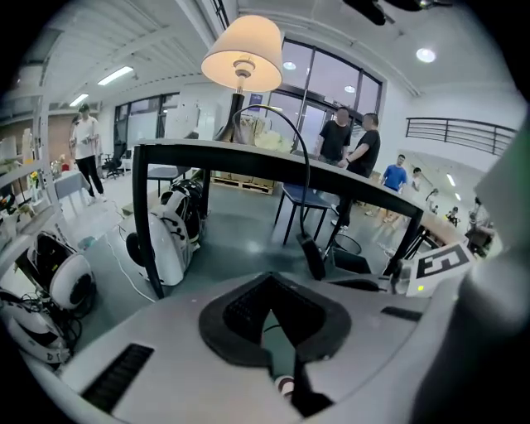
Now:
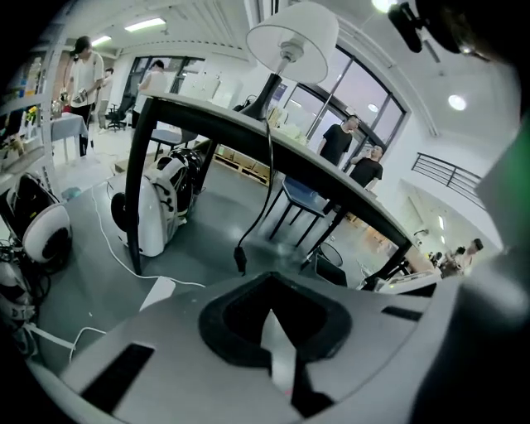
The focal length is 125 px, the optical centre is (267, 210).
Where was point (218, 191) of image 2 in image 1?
[224, 211]
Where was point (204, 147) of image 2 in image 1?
[200, 174]
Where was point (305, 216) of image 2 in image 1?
[314, 213]
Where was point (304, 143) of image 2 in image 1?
[289, 145]
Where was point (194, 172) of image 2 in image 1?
[196, 199]
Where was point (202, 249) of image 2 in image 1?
[220, 269]
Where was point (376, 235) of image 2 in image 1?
[390, 212]
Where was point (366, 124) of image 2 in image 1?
[349, 107]
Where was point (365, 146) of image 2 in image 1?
[354, 129]
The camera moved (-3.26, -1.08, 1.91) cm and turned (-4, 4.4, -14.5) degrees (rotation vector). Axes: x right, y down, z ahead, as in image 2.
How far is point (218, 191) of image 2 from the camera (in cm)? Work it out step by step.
Same point in image 1: (224, 211)
Lens distortion: small
With the camera's turn undone = (224, 211) rotated by (4, -4.4, 14.5) degrees = (215, 190)
Parallax in x = 215 - 218 = -3 px, too small to triangulate
Depth: about 135.2 cm
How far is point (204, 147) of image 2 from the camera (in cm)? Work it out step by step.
Same point in image 1: (200, 174)
Lens distortion: too large to triangulate
Depth: about 198.9 cm
